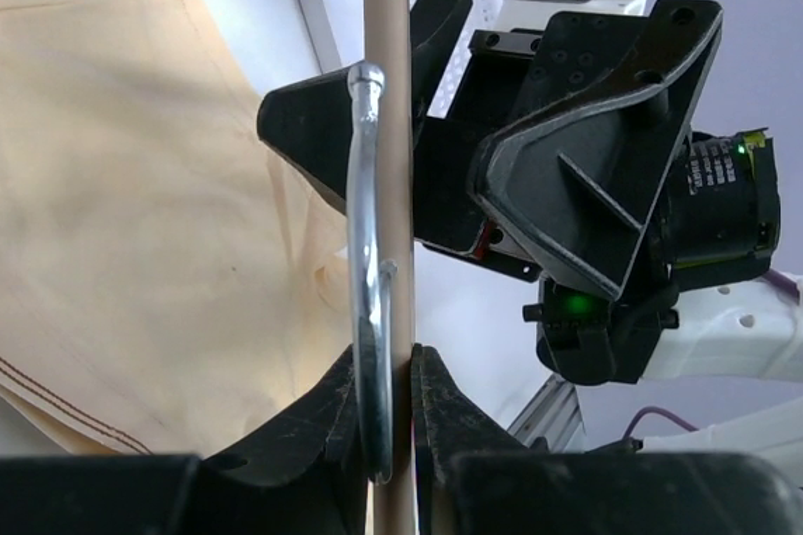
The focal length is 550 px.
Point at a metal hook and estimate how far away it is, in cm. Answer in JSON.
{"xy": [371, 274], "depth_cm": 11.7}
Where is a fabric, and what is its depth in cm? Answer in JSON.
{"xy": [155, 278], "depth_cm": 24.9}
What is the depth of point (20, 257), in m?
0.202
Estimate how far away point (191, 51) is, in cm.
29.5
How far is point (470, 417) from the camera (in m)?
0.092
